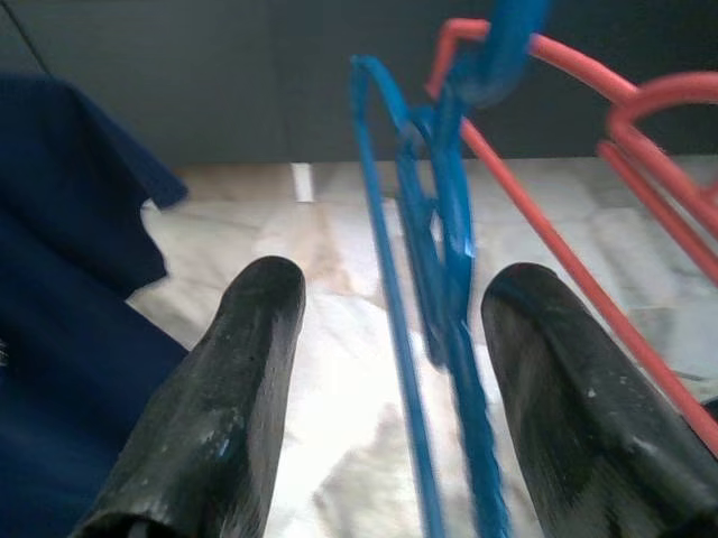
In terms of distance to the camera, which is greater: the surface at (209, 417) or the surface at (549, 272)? The surface at (549, 272)
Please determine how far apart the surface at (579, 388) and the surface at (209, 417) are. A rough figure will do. 51 mm
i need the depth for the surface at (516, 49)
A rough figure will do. 82 mm
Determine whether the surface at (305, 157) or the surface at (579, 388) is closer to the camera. The surface at (579, 388)
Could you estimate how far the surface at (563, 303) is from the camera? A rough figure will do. 79 mm
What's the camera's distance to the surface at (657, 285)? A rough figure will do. 937 mm
